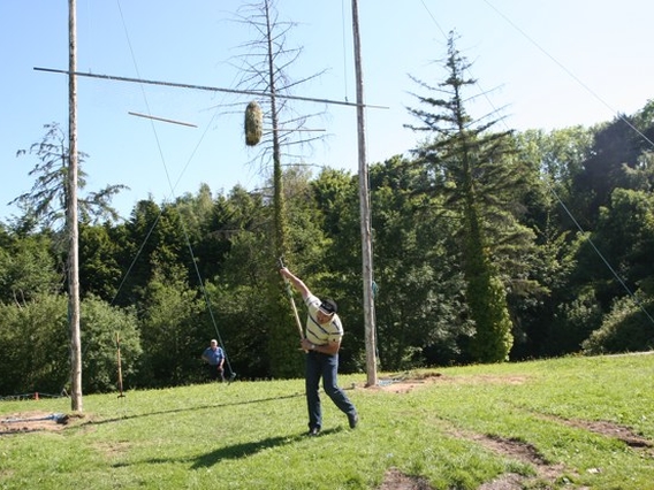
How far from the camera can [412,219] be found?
4286 cm

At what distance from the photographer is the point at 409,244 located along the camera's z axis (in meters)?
42.3

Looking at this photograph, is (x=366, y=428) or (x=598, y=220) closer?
(x=366, y=428)

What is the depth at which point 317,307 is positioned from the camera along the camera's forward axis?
10.2 metres

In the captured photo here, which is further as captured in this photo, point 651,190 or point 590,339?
point 651,190

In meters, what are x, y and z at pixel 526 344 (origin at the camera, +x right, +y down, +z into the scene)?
(15.54, 7.75, 49.23)

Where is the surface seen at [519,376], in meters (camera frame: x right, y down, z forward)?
(5.40, 3.69, 17.72)

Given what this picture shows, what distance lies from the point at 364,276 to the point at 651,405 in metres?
7.67

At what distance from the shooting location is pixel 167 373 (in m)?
43.2

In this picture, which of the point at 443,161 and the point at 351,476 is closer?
the point at 351,476

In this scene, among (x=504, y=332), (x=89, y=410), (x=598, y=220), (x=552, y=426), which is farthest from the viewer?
(x=598, y=220)

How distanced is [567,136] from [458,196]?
48.5 meters

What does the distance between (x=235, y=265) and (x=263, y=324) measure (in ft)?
17.6

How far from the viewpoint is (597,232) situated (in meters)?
52.3

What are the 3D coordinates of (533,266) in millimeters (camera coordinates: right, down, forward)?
(14600, 1506, 44709)

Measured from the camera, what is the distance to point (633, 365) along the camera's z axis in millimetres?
18689

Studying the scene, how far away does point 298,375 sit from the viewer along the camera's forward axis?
36.4m

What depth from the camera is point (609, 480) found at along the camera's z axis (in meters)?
8.32

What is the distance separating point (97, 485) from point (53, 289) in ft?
139

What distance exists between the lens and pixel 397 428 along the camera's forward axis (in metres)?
10.6

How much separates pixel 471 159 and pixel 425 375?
74.5 ft

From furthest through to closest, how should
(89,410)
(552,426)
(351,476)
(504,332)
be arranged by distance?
(504,332), (89,410), (552,426), (351,476)

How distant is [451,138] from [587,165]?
3274cm
